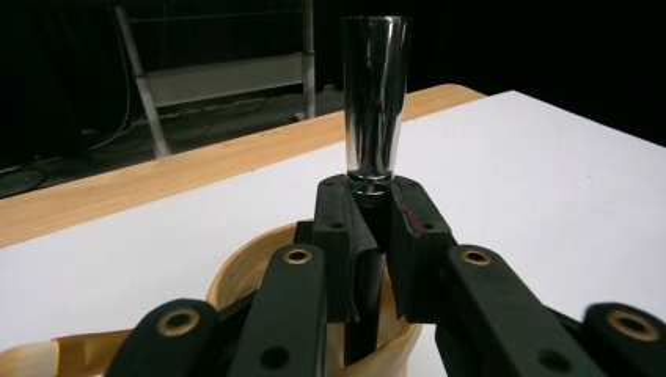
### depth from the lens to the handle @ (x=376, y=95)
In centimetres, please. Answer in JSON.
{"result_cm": 8.6}

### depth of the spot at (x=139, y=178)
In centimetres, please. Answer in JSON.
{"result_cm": 32.5}

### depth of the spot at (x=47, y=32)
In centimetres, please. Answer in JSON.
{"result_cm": 124.6}

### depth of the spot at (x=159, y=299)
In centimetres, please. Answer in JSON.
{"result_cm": 20.1}

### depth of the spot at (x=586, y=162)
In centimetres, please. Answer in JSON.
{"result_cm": 33.8}

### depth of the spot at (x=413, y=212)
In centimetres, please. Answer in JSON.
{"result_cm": 8.4}

